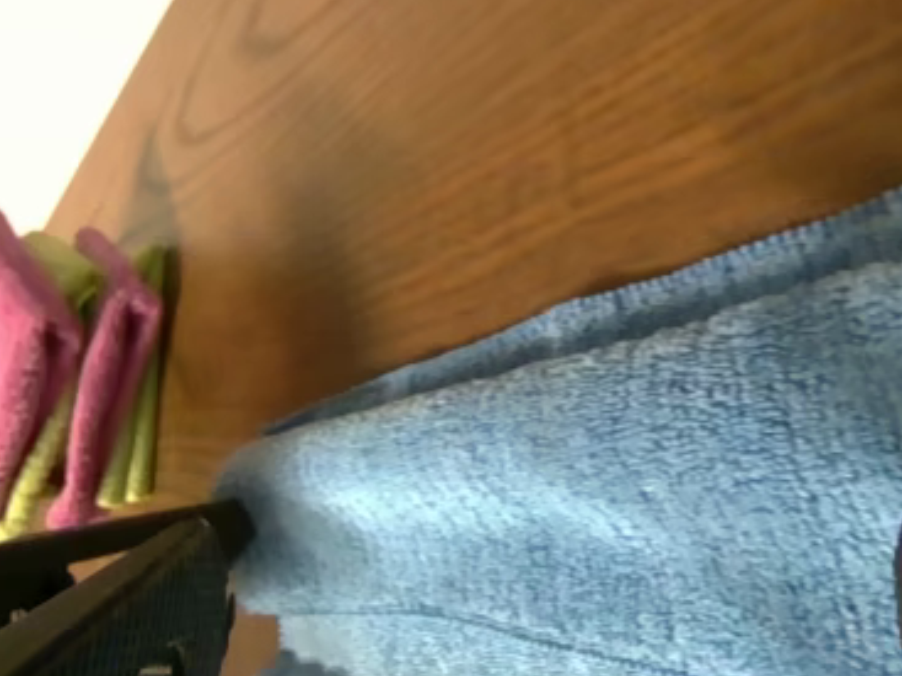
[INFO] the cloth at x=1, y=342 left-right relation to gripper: left
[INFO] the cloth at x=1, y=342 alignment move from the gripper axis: left: 11.6 in / down: 5.3 in
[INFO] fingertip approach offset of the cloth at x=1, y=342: 11.8 in
